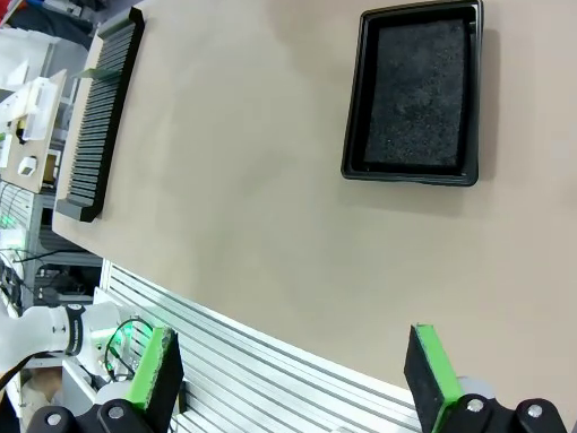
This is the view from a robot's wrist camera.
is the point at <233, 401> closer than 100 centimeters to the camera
yes
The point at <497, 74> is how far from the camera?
33.8 centimeters
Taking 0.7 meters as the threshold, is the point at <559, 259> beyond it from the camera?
no
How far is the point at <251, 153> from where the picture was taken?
53.4 centimeters
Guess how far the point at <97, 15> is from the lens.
351.6 centimeters
